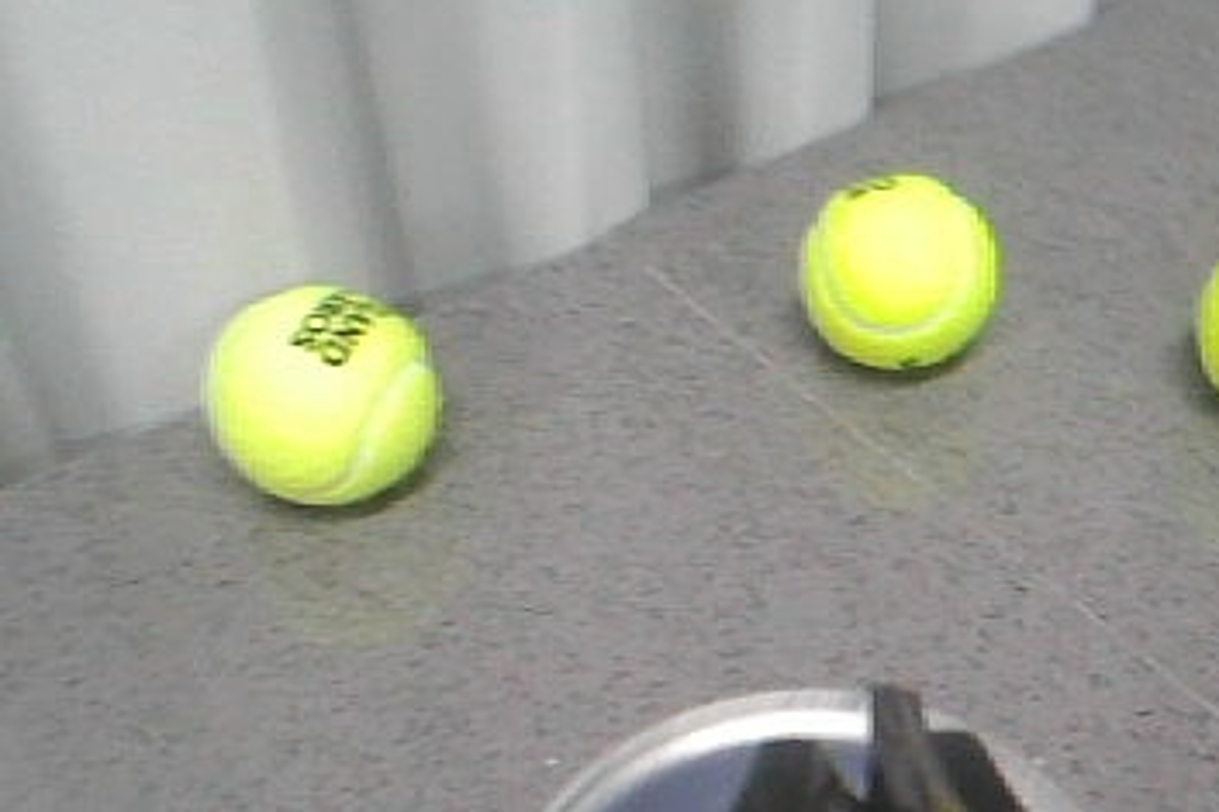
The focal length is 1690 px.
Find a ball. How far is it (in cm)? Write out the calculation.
Pixel: (322, 392)
Opposite edges: (205, 393), (440, 393)
Size in the image = 440 − 205 = 235 px
Real size ≈ 6.7 cm
Depth = focal length × real size ÷ size in the image = 1690 × 6.7 ÷ 235 = 48.2 cm
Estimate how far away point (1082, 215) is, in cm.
67.9
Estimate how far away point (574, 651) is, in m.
0.50
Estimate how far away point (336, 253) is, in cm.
57.3
